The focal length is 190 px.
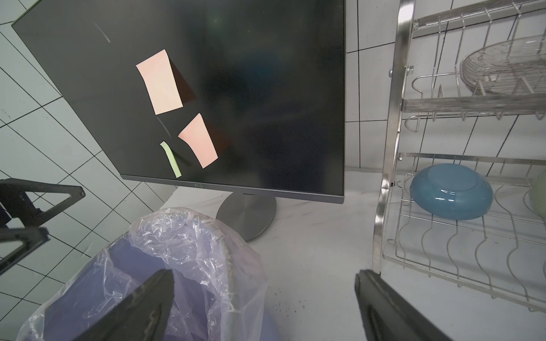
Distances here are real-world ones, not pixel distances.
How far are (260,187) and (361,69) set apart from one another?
1.089ft

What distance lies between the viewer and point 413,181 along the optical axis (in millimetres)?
402

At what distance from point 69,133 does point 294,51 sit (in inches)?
29.13

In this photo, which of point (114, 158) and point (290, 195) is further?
point (114, 158)

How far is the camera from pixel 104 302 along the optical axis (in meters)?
0.256

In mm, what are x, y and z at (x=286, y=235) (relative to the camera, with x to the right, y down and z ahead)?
(55, 157, 498)

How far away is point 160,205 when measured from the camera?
0.855m

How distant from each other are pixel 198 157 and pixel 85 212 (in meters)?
0.558

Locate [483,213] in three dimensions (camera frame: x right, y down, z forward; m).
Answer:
(0.379, 0.069, 0.332)

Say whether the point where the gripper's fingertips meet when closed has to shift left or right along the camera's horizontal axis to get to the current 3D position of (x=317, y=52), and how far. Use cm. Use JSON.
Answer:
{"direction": "right", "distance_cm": 5.6}

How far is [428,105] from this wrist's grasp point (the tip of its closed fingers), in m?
0.180

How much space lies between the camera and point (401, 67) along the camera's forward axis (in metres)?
0.198

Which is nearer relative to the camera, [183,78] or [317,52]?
[317,52]

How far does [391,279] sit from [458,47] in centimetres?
40.5

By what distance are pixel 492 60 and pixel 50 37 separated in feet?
2.301

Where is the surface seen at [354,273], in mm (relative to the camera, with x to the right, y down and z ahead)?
(181, 195, 388)

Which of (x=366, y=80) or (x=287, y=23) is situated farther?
(x=366, y=80)

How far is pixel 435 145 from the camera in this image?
1.477ft

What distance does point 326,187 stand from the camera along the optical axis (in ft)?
1.004

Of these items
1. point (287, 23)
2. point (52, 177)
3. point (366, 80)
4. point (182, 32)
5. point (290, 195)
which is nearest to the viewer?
point (287, 23)

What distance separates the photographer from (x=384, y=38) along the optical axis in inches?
14.65

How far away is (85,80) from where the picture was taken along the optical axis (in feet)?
1.259

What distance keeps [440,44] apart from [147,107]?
1.784 ft

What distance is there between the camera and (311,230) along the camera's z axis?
0.486 metres

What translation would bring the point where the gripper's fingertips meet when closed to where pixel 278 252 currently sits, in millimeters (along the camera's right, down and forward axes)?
(32, 138, 377)

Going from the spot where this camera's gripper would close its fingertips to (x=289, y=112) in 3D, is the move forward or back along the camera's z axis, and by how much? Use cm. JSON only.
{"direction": "forward", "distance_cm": 16.5}

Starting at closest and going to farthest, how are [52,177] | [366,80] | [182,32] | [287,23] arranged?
[287,23]
[182,32]
[366,80]
[52,177]
